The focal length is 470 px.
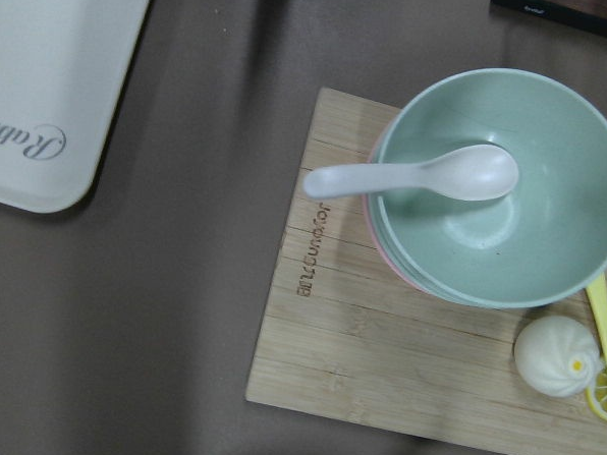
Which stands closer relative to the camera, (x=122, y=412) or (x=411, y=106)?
(x=411, y=106)

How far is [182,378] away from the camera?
0.348 metres

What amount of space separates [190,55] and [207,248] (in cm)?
14.7

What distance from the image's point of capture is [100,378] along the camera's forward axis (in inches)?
13.50

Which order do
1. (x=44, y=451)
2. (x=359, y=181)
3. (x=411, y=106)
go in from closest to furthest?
(x=359, y=181) < (x=411, y=106) < (x=44, y=451)

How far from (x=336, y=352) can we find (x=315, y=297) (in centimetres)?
4.4

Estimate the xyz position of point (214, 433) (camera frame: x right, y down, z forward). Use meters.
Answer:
(-0.066, 0.152, 0.349)

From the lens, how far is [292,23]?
0.365 metres

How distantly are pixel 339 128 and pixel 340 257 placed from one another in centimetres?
9.7

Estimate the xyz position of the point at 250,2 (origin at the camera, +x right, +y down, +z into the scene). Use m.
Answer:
(-0.041, -0.173, 0.362)

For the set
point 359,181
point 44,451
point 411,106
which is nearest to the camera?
point 359,181

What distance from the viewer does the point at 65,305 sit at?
0.343 metres

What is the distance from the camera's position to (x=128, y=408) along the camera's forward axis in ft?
1.129

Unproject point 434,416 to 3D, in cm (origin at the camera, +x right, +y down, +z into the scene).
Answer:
(10.0, 14.5, 36.0)

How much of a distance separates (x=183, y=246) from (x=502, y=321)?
9.92 inches

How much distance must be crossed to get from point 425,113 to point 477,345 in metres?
0.190

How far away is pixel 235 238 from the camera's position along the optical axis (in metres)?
0.355

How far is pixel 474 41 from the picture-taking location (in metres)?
0.378

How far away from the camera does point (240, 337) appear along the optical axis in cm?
35.3

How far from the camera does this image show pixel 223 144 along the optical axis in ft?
1.170

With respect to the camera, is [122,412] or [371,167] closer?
[371,167]

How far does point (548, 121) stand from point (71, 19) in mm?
337

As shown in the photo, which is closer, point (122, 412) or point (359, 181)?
point (359, 181)
